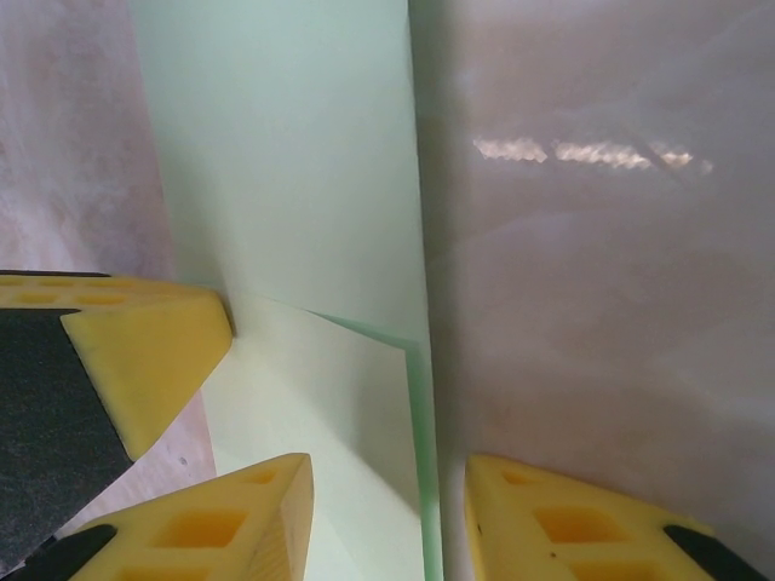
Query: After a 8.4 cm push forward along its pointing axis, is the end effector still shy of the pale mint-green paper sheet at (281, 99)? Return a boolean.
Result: False
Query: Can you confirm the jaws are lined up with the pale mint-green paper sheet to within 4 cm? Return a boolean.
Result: False
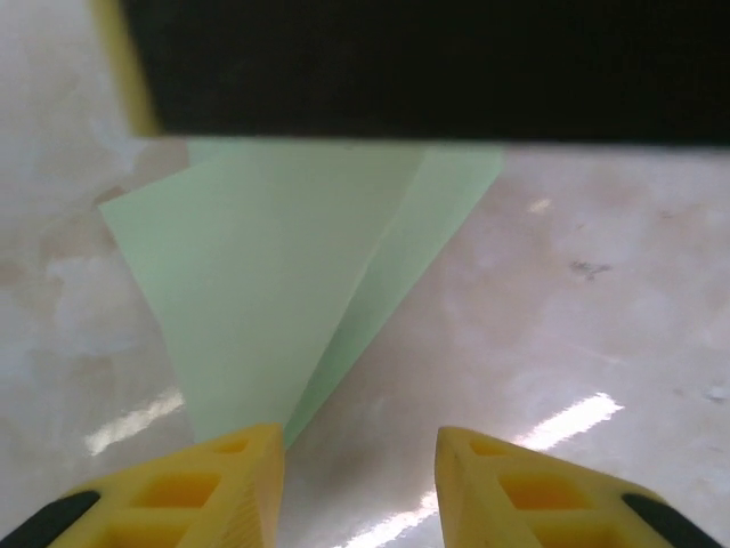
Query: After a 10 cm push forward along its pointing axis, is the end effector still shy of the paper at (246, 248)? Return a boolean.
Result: False
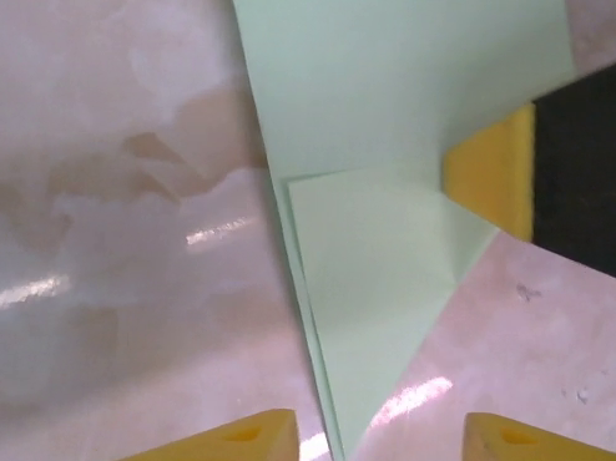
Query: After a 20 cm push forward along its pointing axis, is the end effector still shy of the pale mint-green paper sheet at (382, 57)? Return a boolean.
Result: False
